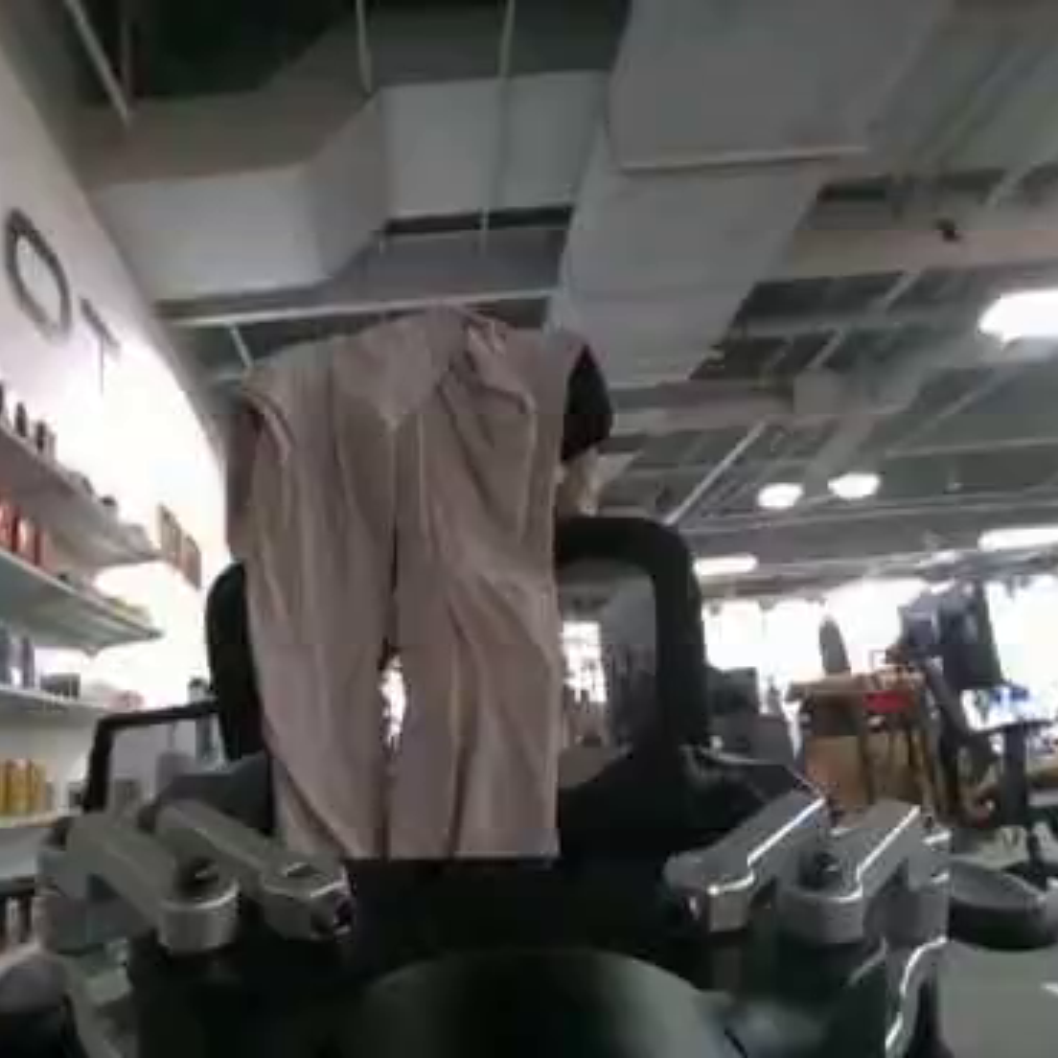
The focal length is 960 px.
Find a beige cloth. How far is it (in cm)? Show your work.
Position in the image: (403, 579)
Endpoints: (248, 577), (556, 592)
Apparent size = √((556 − 248)² + (592 − 577)²) = 308 px
Real size ≈ 25.4 cm
Depth = focal length × real size / apparent size = 960 × 25.4 / 308 = 79.2 cm
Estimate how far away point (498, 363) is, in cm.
84.0
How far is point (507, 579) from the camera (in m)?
0.79
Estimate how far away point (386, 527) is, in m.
0.81
